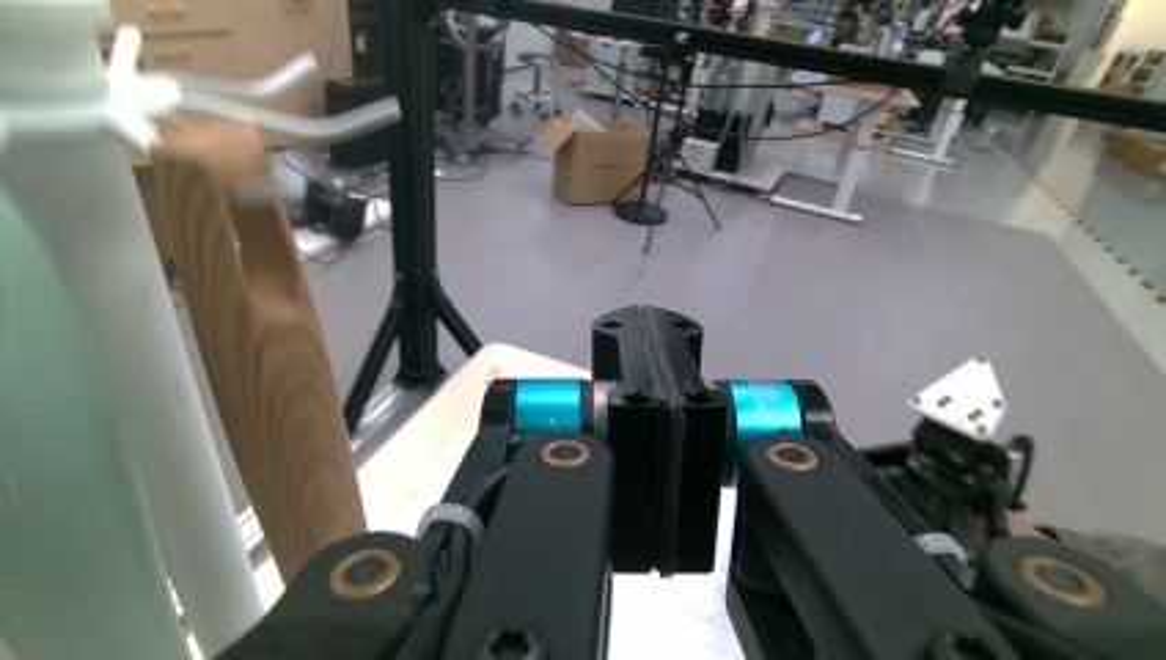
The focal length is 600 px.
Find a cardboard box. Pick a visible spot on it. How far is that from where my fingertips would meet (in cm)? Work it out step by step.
Where the fingertips would meet: at (634, 368), depth ≈ 11.4 cm
Cardboard box: at (600, 158), depth ≈ 295.7 cm
Ahead = object depth - fingertip depth = 295.7 - 11.4 = 284.3 cm
Right of the fingertips ≈ 7.6 cm
Down from the fingertips ≈ -85.5 cm
Straight-line distance = √(ahead² + right² + down²) = √(284.3² + 7.6² + (-85.5)²) = 297.0 cm
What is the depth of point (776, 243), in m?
2.928
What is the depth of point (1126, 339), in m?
2.486
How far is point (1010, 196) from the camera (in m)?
4.148
